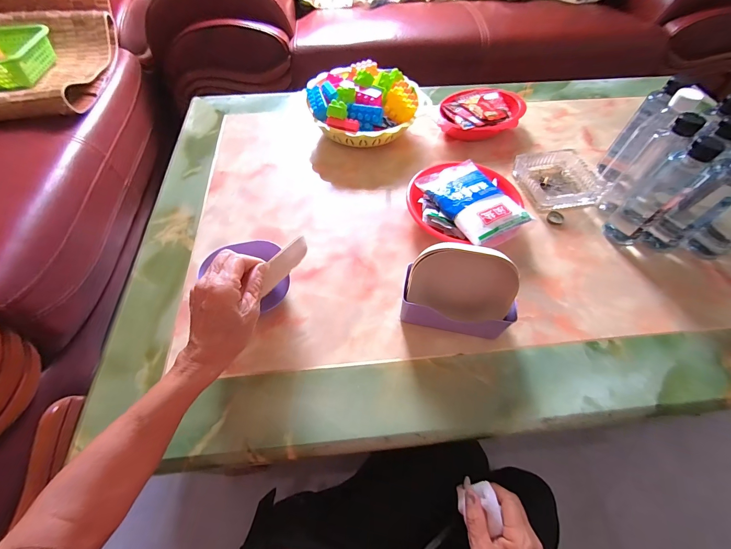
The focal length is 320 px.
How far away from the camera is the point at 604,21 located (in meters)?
1.242

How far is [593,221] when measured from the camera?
0.575m

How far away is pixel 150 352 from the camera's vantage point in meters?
0.436

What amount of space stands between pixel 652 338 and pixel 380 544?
1.506 feet

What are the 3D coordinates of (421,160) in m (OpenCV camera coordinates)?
(0.112, -0.232, 0.653)

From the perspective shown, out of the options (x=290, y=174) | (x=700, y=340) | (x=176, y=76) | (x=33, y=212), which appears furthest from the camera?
(x=176, y=76)

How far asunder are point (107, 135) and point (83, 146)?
0.294 feet

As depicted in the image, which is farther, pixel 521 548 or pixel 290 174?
pixel 290 174

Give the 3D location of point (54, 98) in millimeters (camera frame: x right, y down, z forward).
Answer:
(-791, -446, 806)

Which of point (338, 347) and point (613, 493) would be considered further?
point (613, 493)

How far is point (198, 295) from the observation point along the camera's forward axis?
0.305 m

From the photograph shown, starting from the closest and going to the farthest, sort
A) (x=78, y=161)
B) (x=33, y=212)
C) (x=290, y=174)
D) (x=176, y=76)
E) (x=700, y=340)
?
1. (x=700, y=340)
2. (x=290, y=174)
3. (x=33, y=212)
4. (x=78, y=161)
5. (x=176, y=76)

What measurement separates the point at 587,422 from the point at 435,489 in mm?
214

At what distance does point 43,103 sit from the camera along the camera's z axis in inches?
31.71

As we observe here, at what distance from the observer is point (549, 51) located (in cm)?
117.2

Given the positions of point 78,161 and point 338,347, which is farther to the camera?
point 78,161

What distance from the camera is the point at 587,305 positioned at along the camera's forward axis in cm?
48.8

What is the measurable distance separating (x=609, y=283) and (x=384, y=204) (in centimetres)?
38.5

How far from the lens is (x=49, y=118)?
82.6 cm

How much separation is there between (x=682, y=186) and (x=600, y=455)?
0.803 m

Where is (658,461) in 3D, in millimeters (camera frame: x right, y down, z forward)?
(705, 451, 784)

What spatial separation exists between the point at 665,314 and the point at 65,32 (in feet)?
5.435

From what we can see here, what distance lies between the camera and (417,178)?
0.564 m
